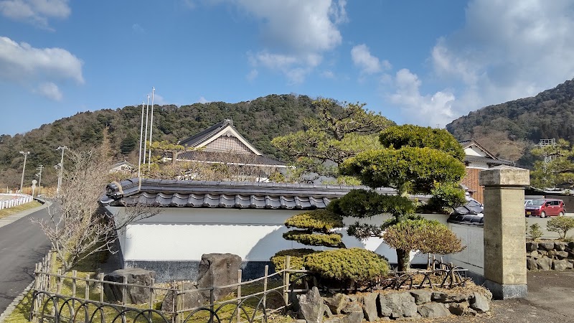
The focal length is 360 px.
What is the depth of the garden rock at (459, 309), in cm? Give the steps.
Endpoints: (448, 309), (468, 307)
Actual size ≈ 36.4 cm
Size in the image = √((468 - 448)² + (309 - 307)²) = 20 px
Distance from the camera = focal length · actual size / size in the image = 360 · 36.4 / 20 = 655.2 cm
